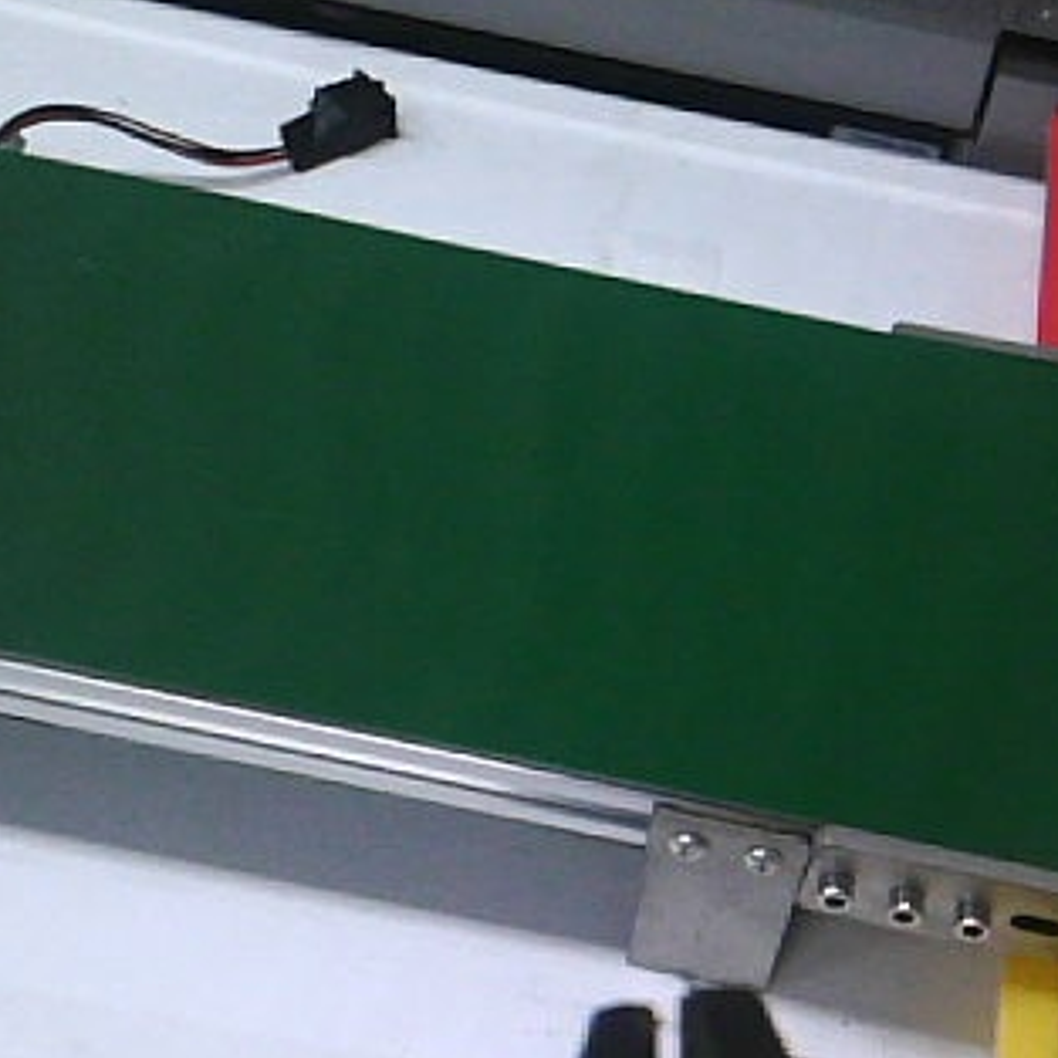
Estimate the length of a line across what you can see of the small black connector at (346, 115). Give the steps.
Actual span ~ 3.8 cm
Edge pixels: (285, 141), (391, 98)
Span in pixels = sqrt((391 - 285)**2 + (141 - 98)**2) = 114 px
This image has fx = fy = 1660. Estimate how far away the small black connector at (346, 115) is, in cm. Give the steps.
Distance from the camera = focal length * actual span / span in pixels = 1660 * 3.8 / 114 = 55.3 cm
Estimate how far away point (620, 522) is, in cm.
37.5
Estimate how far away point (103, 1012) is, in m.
0.369
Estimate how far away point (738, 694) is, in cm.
35.1
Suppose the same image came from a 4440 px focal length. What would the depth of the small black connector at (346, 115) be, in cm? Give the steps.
Distance from the camera = focal length * actual span / span in pixels = 4440 * 3.8 / 114 = 148.0 cm
